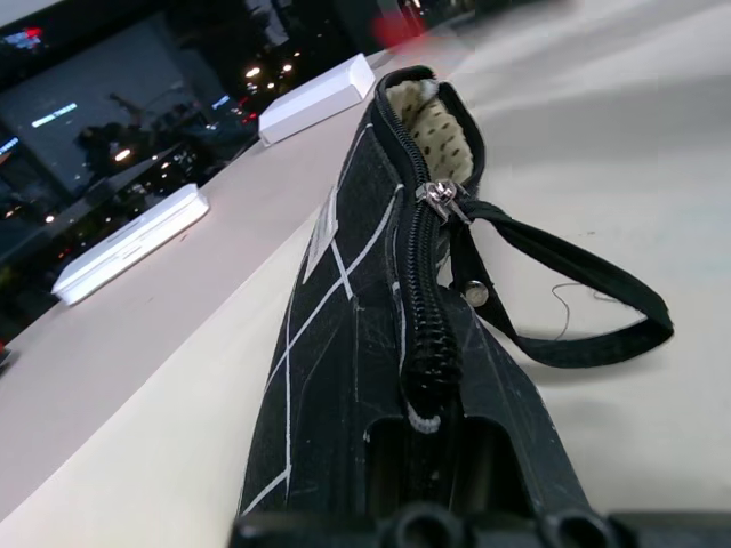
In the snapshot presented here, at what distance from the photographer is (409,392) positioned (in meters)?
0.066

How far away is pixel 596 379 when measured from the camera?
0.424 feet

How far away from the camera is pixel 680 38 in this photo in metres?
0.276

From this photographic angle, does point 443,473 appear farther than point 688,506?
No

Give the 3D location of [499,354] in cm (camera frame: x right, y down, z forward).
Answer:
(2.2, 1.3, 7.4)

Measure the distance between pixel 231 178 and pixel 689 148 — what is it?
1.840ft

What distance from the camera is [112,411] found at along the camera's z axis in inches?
10.70

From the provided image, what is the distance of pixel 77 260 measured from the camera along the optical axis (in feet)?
1.919

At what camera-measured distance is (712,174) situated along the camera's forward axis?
6.81 inches

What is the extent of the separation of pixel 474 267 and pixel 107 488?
0.679 ft

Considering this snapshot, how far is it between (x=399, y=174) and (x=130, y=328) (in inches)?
12.87

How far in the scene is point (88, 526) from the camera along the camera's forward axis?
7.75 inches

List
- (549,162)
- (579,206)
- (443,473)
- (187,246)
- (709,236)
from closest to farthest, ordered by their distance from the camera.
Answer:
(443,473) → (709,236) → (579,206) → (549,162) → (187,246)

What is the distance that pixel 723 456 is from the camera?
104 mm

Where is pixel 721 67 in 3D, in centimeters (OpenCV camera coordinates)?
(18.3, -10.8, 22.7)

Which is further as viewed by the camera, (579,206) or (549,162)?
(549,162)

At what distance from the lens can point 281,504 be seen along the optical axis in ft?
0.317

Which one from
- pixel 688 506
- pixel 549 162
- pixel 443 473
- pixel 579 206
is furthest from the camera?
pixel 549 162

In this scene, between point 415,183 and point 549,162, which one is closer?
point 415,183

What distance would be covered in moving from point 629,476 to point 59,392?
14.93 inches

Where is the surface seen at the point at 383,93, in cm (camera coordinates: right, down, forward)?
(0.6, -6.3, 15.1)

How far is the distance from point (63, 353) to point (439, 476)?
45.5 centimetres

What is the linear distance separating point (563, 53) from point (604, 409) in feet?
1.080
